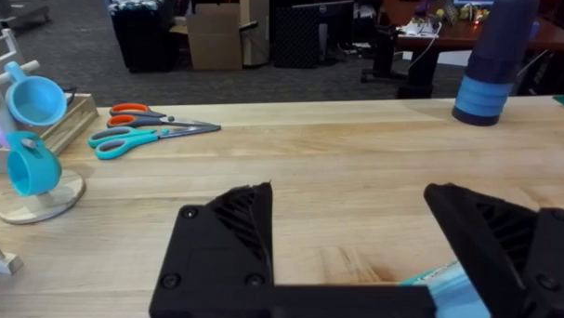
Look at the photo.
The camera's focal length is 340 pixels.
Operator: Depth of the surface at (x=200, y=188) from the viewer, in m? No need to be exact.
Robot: Its depth is about 0.45m.
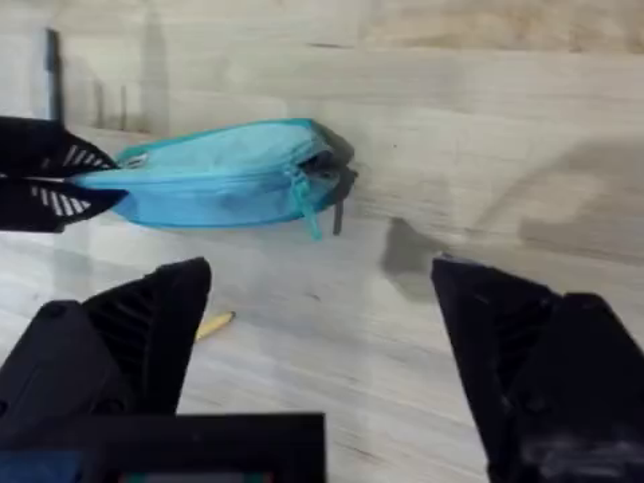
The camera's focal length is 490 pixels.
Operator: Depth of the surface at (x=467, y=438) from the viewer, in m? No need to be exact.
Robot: Its depth is about 0.39m.
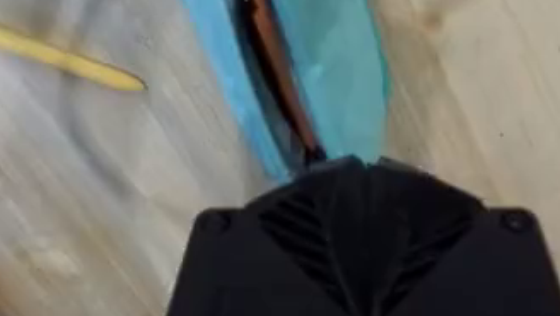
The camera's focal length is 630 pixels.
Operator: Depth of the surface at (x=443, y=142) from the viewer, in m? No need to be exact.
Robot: Its depth is about 0.37m.
